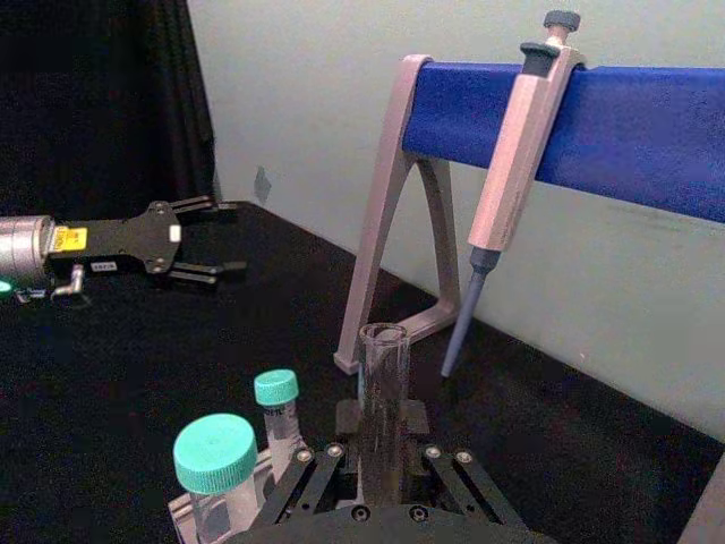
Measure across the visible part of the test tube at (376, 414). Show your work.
Real size ≈ 1.3 cm
Endpoints: (361, 414), (402, 414)
Apparent size = 402 - 361 = 41 px
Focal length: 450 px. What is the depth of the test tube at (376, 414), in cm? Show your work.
Depth = focal length · real size / apparent size = 450 · 1.3 / 41 = 14.3 cm
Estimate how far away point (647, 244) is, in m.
0.352
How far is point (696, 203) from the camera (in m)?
0.213
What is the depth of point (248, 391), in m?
0.399
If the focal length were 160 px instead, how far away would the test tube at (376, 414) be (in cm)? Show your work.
Depth = focal length · real size / apparent size = 160 · 1.3 / 41 = 5.1 cm
